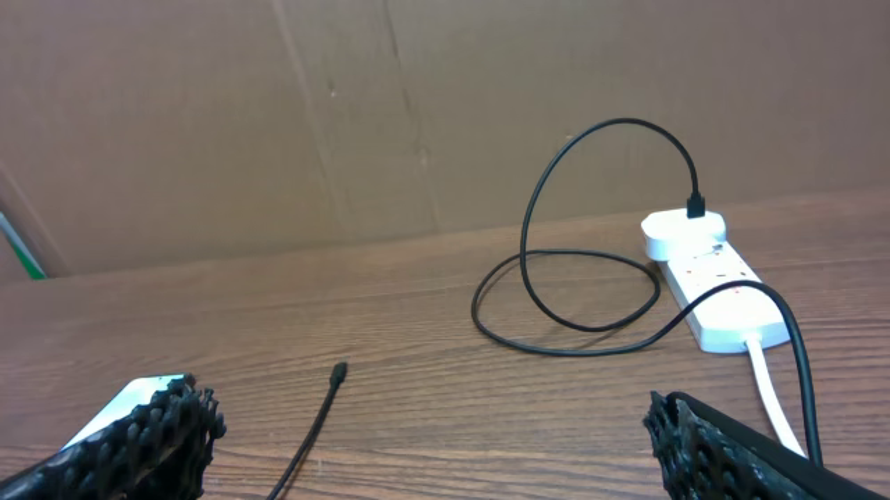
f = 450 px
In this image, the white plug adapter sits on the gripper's right.
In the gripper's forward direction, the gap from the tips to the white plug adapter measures 0.289 metres.
